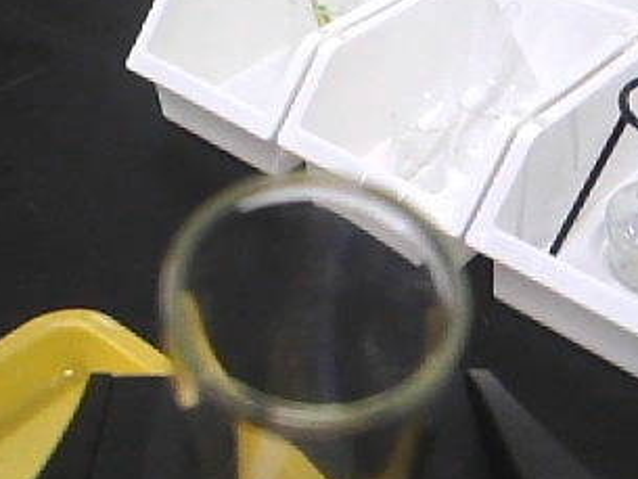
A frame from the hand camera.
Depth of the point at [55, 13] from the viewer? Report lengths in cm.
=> 97 centimetres
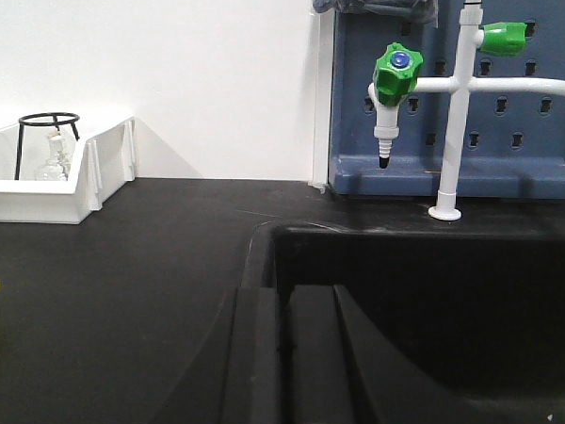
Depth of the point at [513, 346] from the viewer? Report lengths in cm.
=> 67 centimetres
